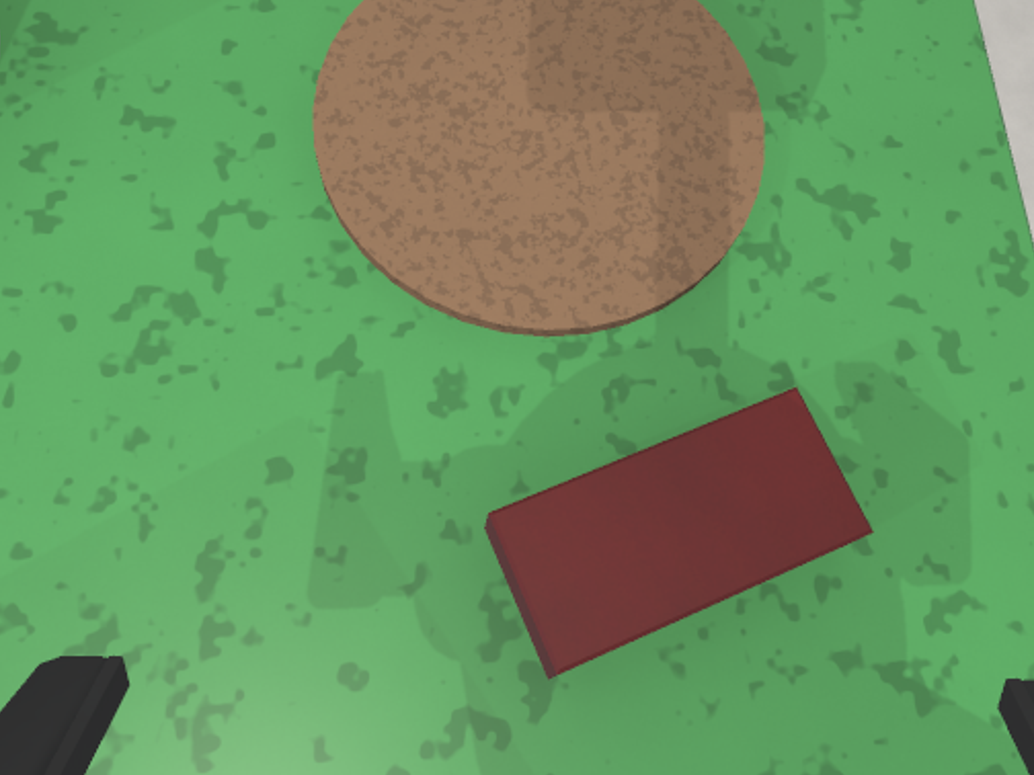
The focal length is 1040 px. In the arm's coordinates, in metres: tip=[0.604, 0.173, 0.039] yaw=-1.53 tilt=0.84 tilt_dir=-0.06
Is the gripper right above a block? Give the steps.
Block: at (673, 529)
Spot straight below the gripper: (501, 706)
Error right in the picture ≈ 0.029 m
Error up in the picture ≈ 0.031 m
Picture right, in the arm's axes = (cos(yaw), sin(yaw)) = (cos(-1.53), sin(-1.53)) = (0.041, -0.999)
Picture up, in the arm's axes = (-sin(yaw), cos(yaw)) = (0.999, 0.041)
Move = error right * picture right + error up * picture up = 0.029 * (0.041, -0.999) + 0.031 * (0.999, 0.041) = (0.032, -0.028) m
Target = tip + move = (0.604, 0.173) + (0.032, -0.028) = (0.636, 0.145) m
Distance to move = sqrt(0.032^2 + (-0.028)^2) = 0.043 m
Lined up (within 0.02 m)? 0.043 >= 0.02, so no
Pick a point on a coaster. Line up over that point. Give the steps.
Coaster: at (538, 136)
Spot straight below the gripper: (501, 706)
Error right in the picture ≈ 0.004 m
Error up in the picture ≈ 0.120 m
Picture right, in the arm's axes = (cos(yaw), sin(yaw)) = (cos(-1.53), sin(-1.53)) = (0.041, -0.999)
Picture up, in the arm's axes = (-sin(yaw), cos(yaw)) = (0.999, 0.041)
Move = error right * picture right + error up * picture up = 0.004 * (0.041, -0.999) + 0.120 * (0.999, 0.041) = (0.120, 0.001) m
Target = tip + move = (0.604, 0.173) + (0.120, 0.001) = (0.724, 0.174) m
Distance to move = sqrt(0.120^2 + 0.001^2) = 0.120 m
Lined up to begin with (within 0.02 m)? 0.120 >= 0.02, so no
